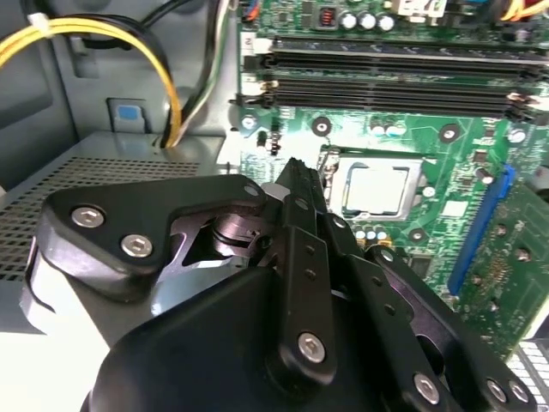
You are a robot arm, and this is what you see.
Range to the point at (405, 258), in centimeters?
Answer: I'd estimate 25.0 cm.
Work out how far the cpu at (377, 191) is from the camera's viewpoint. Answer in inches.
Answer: That's 8.5 in.
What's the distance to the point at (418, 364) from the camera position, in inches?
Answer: Maybe 2.8 in.
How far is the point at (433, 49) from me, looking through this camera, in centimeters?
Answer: It's 16.6 cm away.
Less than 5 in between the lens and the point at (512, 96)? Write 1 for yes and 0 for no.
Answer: 0
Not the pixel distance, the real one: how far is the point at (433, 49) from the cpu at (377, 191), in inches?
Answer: Just about 3.4 in.
